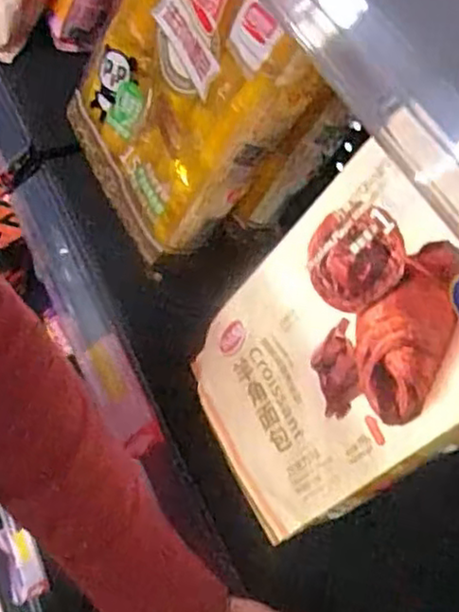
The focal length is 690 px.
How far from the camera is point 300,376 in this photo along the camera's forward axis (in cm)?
41.4

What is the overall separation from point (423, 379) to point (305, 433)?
0.090 metres

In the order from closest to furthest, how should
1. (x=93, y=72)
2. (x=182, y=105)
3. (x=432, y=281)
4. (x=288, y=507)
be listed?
(x=432, y=281) < (x=288, y=507) < (x=182, y=105) < (x=93, y=72)

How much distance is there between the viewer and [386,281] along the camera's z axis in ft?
1.194

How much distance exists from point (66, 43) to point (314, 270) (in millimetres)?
391

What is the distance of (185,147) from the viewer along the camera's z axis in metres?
0.475

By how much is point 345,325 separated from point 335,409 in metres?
0.048

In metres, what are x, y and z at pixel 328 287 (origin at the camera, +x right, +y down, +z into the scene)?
(0.055, -0.011, 0.388)

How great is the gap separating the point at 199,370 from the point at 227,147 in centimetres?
15.2

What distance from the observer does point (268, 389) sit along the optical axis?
43.4 cm

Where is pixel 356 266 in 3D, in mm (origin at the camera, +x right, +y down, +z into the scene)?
(67, -21, 374)

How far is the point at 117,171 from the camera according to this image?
53.6cm

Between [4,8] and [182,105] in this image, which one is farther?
[4,8]

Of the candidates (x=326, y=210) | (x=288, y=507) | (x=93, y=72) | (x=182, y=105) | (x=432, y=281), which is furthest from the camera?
(x=93, y=72)

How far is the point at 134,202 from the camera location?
0.516 m

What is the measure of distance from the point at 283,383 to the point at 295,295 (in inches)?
2.22

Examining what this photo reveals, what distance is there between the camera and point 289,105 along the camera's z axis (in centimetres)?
43.0

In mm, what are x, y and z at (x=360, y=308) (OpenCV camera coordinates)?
(70, 1, 378)

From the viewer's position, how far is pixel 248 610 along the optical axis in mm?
404

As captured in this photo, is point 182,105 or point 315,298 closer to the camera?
point 315,298

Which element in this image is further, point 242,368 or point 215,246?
point 215,246

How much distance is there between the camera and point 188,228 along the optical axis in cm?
49.0

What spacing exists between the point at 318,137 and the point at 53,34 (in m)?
0.310
